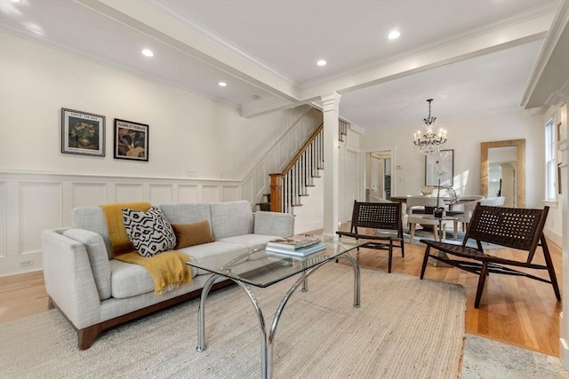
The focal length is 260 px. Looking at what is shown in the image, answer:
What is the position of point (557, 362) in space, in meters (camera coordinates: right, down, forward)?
(1.46, 0.93, 1.39)

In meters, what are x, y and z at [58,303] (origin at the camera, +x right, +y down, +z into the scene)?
(-1.53, 0.77, 1.76)

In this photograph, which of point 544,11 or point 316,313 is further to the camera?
point 544,11

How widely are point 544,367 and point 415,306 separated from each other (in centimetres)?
77

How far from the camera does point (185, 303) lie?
2.12 metres

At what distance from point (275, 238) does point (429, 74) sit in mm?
3251

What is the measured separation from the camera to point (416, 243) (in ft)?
14.3

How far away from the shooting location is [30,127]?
9.53 ft

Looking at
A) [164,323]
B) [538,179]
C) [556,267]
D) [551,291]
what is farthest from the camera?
[538,179]

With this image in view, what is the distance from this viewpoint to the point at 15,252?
2.82 metres

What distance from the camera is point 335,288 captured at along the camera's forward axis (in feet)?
7.93

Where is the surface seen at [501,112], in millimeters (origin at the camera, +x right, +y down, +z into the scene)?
(4591, -1634, 5504)

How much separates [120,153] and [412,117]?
231 inches

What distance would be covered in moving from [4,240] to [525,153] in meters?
8.31

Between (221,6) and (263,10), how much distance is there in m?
0.39

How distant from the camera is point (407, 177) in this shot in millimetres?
6746

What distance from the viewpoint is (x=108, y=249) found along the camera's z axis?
6.68 feet

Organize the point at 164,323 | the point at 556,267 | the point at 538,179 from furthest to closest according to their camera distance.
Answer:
the point at 538,179 → the point at 556,267 → the point at 164,323

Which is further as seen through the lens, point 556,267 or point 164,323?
point 556,267

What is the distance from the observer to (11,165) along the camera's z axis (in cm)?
278

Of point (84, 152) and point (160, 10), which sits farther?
point (84, 152)

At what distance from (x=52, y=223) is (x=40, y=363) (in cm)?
225

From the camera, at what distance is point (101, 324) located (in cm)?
158
